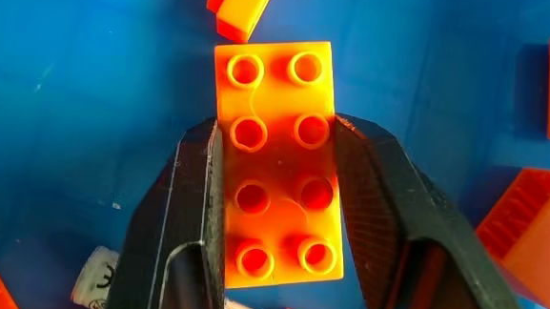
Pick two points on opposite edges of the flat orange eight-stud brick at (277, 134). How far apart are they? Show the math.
Physical size ≈ 5.9 cm
Endpoints: (273, 43), (285, 283)
Size in pixels = √((285 - 273)² + (283 - 43)²) = 240 px
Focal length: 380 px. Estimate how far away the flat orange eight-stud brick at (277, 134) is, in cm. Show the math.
Distance = focal length · physical size / size in pixels = 380 · 5.9 / 240 = 9.3 cm
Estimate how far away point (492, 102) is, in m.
0.116
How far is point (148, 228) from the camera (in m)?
0.061
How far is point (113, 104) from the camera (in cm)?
10.5
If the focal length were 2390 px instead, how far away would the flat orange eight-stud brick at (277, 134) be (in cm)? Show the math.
Distance = focal length · physical size / size in pixels = 2390 · 5.9 / 240 = 58.8 cm
